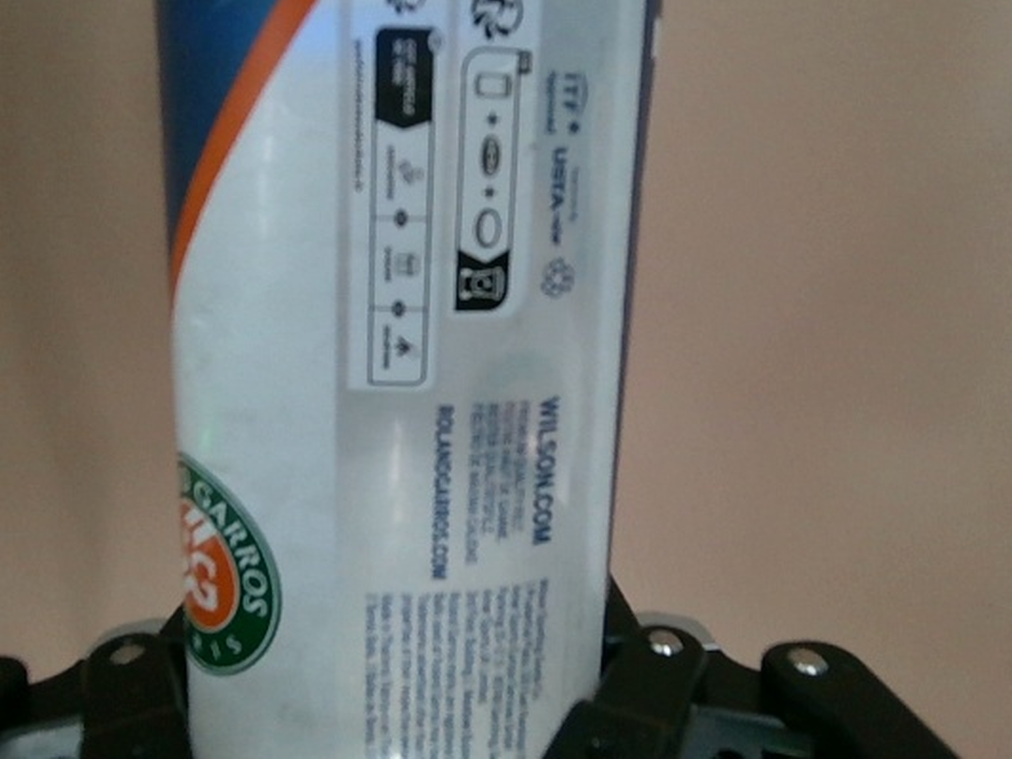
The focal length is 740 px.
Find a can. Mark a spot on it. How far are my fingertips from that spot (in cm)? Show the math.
Where the fingertips would meet: at (412, 573), depth ≈ 16.4 cm
Can: at (408, 31), depth ≈ 8.0 cm
Forward = object depth - fingertip depth = 8.0 - 16.4 = -8.4 cm
Right of the fingertips ≈ 0.5 cm
Down from the fingertips ≈ -9.0 cm
Straight-line distance = sqrt(forward^2 + right^2 + down^2) = sqrt((-8.4)^2 + 0.5^2 + (-9.0)^2) = 12.3 cm
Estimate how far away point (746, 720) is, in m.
0.102
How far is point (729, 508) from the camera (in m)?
0.260
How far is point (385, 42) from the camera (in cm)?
8.0
